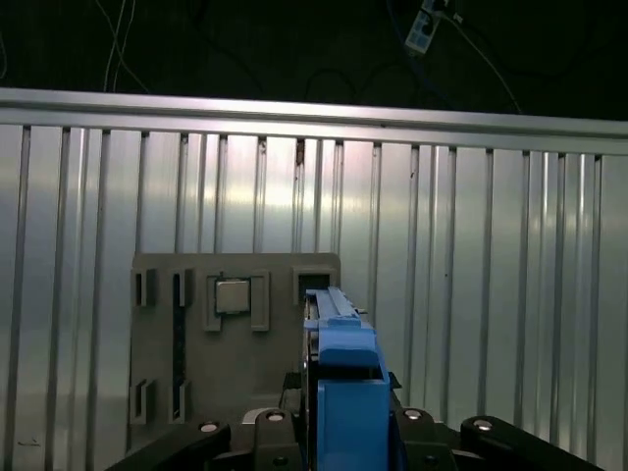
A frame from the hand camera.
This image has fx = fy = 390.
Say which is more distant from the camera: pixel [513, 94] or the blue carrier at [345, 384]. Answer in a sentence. Ranking pixel [513, 94] and the blue carrier at [345, 384] by depth, the farther comes out as pixel [513, 94].
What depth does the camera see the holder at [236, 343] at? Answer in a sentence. The distance from the camera to the holder at [236, 343] is 15.2in.
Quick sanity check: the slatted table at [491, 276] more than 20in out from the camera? Nope.
